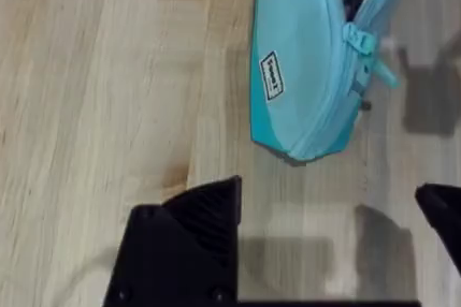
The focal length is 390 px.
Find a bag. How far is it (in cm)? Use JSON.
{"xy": [305, 76], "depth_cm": 25.8}
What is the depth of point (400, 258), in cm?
29.7
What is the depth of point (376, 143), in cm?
32.1
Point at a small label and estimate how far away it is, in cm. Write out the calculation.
Location: (271, 74)
Endpoints: (267, 52), (275, 97)
Span in the image = sqrt((275 - 267)^2 + (97 - 52)^2) = 46 px
Real span: about 3.5 cm
Distance = focal length * real span / span in the image = 390 * 3.5 / 46 = 29.7 cm
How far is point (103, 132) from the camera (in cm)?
31.4
